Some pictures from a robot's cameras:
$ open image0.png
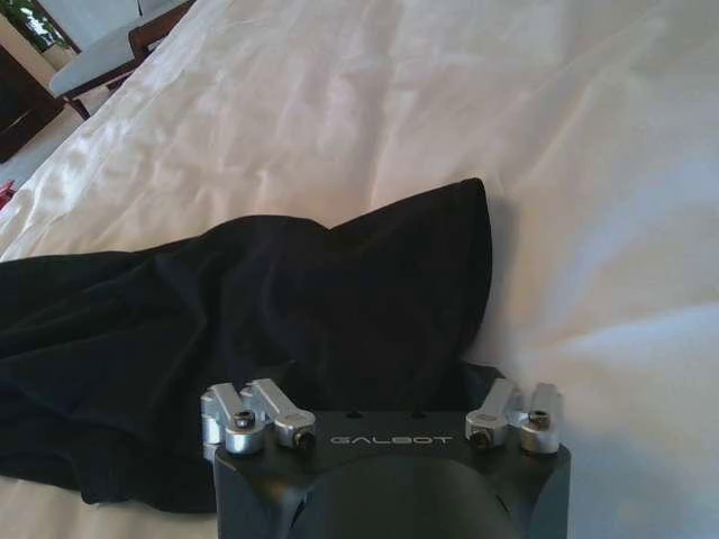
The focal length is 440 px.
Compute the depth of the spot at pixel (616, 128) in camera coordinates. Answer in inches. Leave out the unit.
9.1
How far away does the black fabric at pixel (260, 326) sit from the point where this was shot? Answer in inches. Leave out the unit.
10.1
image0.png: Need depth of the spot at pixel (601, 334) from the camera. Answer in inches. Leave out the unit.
7.1
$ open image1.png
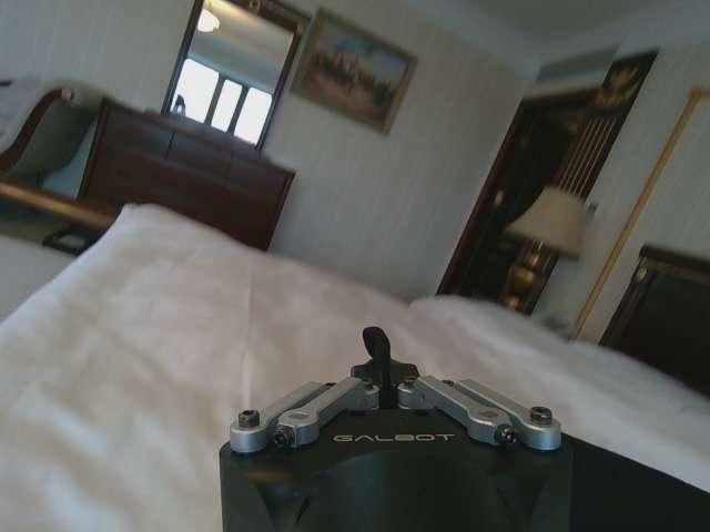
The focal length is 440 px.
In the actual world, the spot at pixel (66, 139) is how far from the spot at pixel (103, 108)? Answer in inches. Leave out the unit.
12.8
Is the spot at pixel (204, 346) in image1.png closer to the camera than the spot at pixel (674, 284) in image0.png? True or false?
False.
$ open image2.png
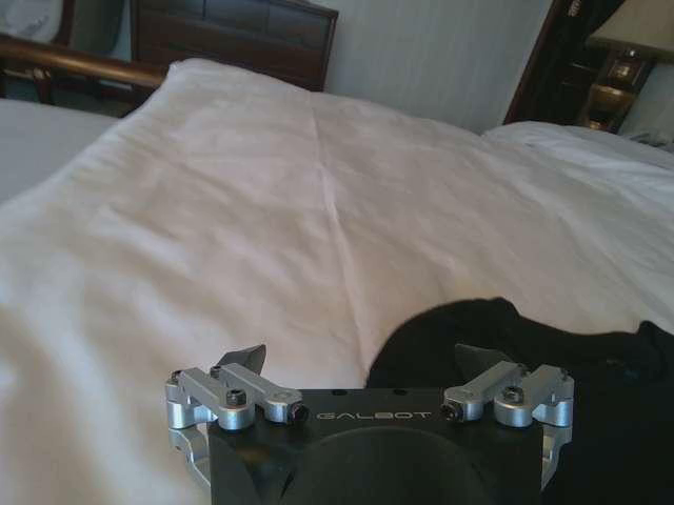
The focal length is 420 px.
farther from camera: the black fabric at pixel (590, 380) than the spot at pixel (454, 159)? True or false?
False.
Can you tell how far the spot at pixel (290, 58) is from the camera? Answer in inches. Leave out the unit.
98.8
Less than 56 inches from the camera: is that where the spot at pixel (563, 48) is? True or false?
False.
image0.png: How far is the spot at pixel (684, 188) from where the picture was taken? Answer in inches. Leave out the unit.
7.7
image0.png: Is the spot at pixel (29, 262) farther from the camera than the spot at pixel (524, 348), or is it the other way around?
spot at pixel (29, 262)
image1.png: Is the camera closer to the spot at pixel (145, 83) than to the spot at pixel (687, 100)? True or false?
False.
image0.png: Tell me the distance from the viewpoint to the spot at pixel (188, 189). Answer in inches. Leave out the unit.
17.5
